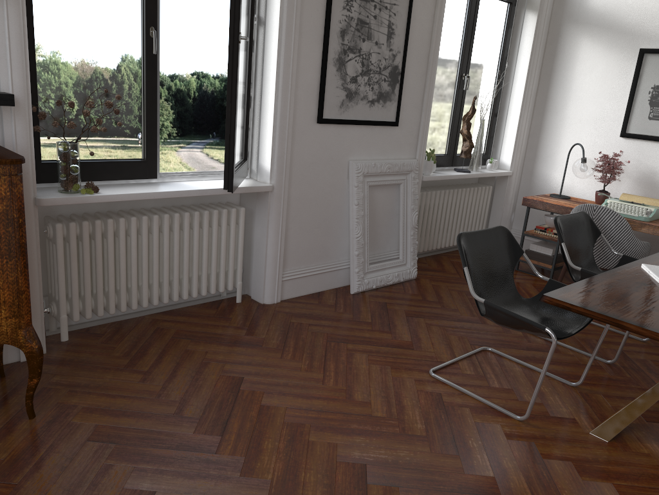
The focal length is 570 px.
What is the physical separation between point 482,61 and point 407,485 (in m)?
4.64

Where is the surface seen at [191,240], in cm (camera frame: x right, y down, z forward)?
(-95, -14, 391)

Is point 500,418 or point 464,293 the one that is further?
point 464,293

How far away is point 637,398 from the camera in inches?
120

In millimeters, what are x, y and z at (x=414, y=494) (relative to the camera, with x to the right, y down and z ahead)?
(357, 978, 2388)

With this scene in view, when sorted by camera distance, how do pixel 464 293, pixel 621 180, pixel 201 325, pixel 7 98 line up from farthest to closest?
pixel 621 180
pixel 464 293
pixel 201 325
pixel 7 98

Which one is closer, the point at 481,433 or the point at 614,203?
the point at 481,433

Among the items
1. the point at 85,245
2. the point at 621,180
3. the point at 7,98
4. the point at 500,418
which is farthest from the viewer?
the point at 621,180

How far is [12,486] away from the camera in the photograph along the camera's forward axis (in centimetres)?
222

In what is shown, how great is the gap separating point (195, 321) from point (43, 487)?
1708 mm

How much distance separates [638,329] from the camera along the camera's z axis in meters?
2.39

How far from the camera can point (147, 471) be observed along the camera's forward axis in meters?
2.37

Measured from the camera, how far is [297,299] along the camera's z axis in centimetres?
444

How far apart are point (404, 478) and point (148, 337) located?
1.88 meters

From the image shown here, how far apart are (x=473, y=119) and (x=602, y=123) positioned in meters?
1.24

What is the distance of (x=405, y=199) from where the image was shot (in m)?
4.96

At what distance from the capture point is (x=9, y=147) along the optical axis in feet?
9.24

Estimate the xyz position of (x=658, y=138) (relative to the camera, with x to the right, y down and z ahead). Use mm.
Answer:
(3060, -1126, 5314)

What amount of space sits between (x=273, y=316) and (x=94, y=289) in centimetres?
121

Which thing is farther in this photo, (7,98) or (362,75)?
(362,75)

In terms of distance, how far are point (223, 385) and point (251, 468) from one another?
0.71 metres

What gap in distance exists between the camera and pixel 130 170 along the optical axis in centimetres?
357

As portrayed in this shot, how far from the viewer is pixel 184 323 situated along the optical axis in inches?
150
